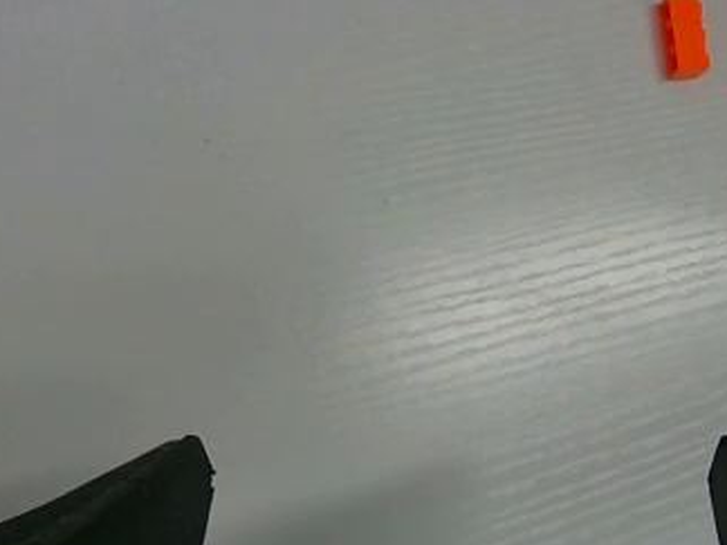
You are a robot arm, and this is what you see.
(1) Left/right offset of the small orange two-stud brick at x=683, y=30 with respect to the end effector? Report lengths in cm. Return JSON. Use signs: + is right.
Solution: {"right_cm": 6.4}
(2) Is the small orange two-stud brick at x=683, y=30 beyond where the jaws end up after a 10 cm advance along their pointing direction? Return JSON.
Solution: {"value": true}
